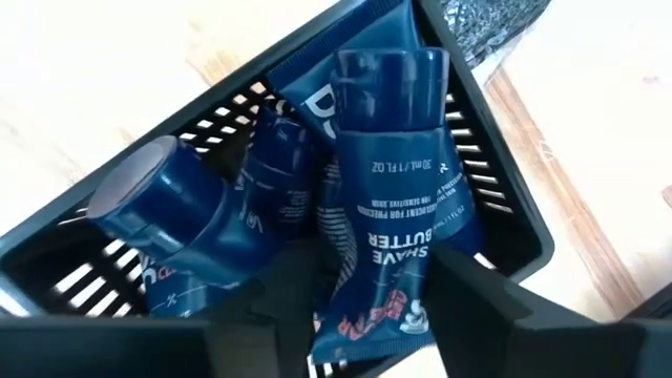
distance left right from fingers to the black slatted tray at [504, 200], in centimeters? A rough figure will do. I'd say 5 centimeters right.
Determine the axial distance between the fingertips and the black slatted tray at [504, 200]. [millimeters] 14 millimeters ahead.
